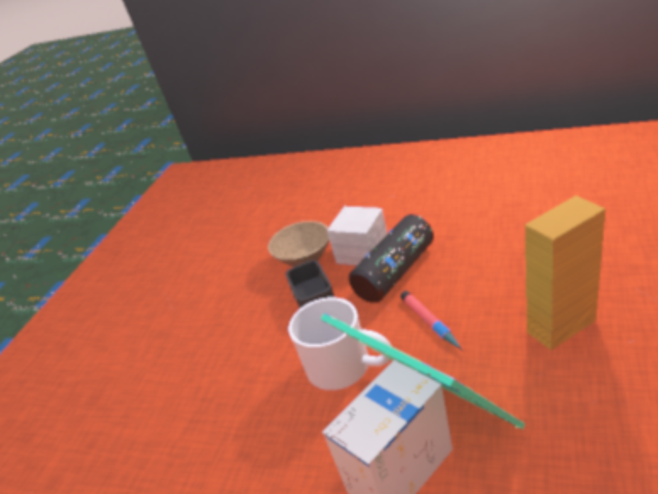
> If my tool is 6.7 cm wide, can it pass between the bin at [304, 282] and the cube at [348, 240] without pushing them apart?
no
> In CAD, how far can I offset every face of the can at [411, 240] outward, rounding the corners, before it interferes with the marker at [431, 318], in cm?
1.4
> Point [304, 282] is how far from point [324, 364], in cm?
20.6
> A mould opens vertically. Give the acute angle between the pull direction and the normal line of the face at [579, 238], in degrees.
90
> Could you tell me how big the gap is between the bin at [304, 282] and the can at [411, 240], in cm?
2.2
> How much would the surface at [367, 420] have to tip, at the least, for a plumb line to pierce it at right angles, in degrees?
0
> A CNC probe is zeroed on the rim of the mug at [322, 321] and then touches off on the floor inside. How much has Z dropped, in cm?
6.5
